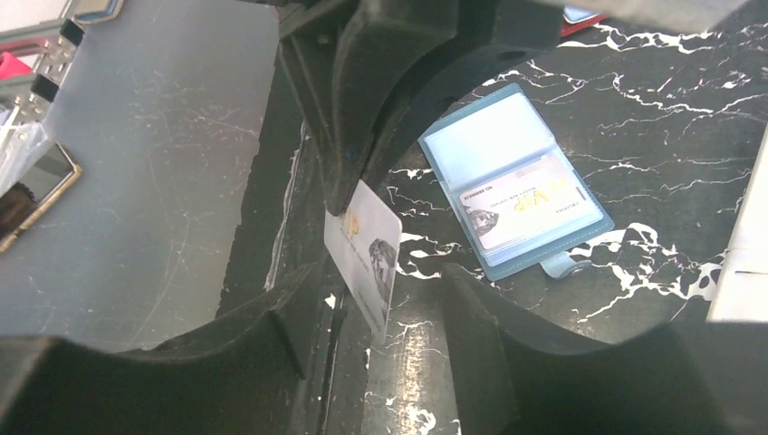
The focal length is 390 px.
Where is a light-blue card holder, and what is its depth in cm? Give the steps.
Pixel: (489, 144)
Edge pixels: (459, 220), (571, 164)
Apparent size = √((571 - 459)² + (220 - 164)²) = 125 px
Actual size ≈ 10.2 cm
Depth = focal length × actual size / apparent size = 390 × 10.2 / 125 = 31.8 cm
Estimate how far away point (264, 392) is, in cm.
7.6
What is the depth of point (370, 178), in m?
0.161
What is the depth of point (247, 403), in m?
0.068
